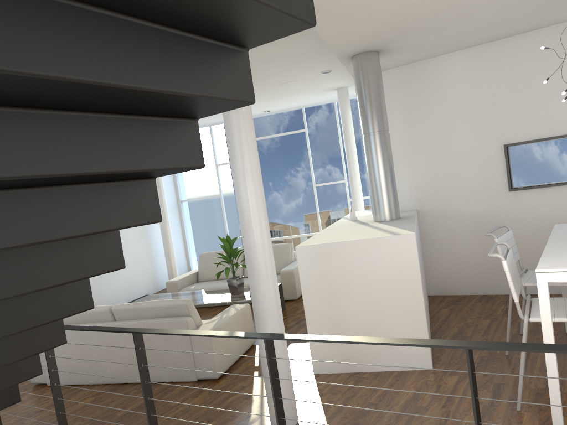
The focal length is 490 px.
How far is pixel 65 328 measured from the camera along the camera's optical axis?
2.37 m

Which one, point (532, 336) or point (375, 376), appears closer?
point (375, 376)

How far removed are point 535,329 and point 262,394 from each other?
195cm

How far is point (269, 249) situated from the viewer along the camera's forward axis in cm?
249

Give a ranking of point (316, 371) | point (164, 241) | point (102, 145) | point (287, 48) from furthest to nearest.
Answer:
point (164, 241) → point (287, 48) → point (316, 371) → point (102, 145)

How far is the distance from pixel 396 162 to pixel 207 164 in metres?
4.04

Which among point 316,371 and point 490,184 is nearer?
point 316,371

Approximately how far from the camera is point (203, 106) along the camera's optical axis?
1.46m

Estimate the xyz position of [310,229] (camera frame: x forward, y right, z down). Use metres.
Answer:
(7.68, 0.43, 0.06)

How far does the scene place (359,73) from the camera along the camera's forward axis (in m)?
3.93

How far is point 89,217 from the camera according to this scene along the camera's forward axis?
5.14 feet

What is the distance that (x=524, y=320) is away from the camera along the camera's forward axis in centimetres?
230

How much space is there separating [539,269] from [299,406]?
147 centimetres

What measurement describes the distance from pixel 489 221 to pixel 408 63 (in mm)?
1614

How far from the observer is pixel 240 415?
276 cm

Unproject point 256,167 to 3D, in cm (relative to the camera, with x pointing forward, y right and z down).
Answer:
(245, -13, -29)

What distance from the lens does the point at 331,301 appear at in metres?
3.11

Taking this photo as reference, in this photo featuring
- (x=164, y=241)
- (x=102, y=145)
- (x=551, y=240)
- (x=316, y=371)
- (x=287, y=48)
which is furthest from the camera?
(x=164, y=241)

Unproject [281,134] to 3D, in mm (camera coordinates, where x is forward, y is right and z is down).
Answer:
(7613, -39, -1406)

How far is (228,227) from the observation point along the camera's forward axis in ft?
26.4

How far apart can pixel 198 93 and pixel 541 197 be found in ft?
12.2

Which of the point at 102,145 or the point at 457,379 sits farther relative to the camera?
the point at 457,379

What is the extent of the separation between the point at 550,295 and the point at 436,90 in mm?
2045
